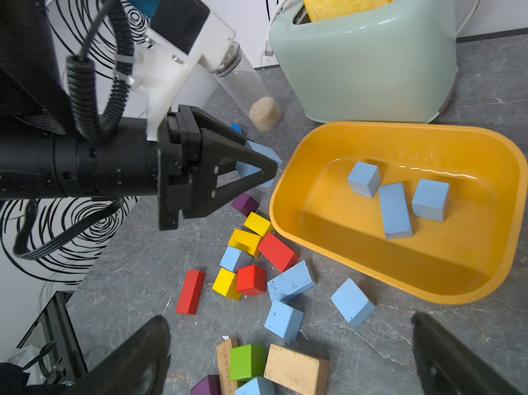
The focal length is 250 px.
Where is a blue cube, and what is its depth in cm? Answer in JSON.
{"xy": [283, 321], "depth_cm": 28.0}
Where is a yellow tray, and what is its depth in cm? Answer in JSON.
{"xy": [450, 264], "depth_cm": 25.2}
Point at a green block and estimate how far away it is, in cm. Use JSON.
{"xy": [249, 357], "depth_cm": 27.9}
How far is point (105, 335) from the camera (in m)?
0.461
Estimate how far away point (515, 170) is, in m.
0.214
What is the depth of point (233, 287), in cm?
34.7
